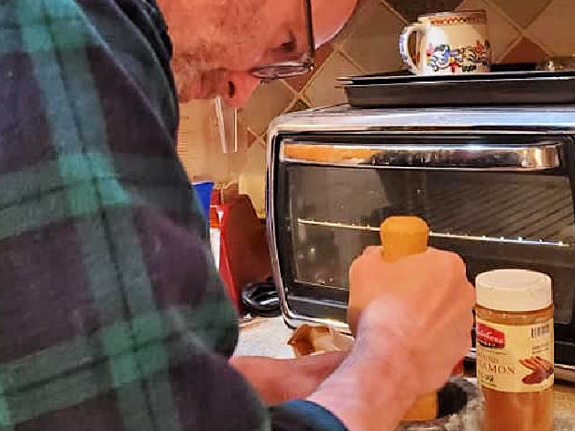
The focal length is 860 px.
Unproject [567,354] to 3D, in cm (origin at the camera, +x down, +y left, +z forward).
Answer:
(15, -30, 94)

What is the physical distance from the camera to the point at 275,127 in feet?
3.75

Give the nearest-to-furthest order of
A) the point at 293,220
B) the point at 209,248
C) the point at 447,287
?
the point at 209,248 < the point at 447,287 < the point at 293,220

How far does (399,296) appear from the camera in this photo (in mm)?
678

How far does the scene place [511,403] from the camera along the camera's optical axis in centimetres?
87

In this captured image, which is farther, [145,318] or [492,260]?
[492,260]

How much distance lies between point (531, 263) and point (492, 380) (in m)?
0.16

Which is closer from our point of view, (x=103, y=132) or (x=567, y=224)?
(x=103, y=132)

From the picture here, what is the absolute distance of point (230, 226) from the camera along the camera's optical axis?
140 centimetres

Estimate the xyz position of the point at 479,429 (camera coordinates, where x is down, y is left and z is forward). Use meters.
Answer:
(0.19, -0.17, 0.76)

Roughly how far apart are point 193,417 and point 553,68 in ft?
2.64

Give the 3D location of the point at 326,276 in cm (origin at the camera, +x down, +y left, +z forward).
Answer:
(8, -5, 116)

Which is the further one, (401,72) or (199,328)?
(401,72)

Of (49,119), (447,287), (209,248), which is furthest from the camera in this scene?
(447,287)

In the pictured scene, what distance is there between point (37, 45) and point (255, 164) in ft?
4.23

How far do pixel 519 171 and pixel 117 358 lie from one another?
655 mm

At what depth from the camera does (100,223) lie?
36 cm

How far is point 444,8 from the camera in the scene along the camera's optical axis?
1.42 m

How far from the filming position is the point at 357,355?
615 mm

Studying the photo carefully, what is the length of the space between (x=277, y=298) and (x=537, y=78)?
0.55m

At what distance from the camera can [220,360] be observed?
395 millimetres

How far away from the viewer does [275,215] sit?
1.16m

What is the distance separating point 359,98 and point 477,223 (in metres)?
0.22
